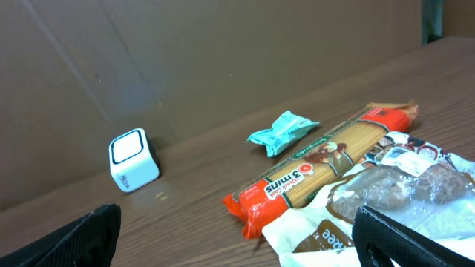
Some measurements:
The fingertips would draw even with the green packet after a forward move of 34.6 cm.
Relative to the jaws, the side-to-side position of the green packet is 10.5 cm right.
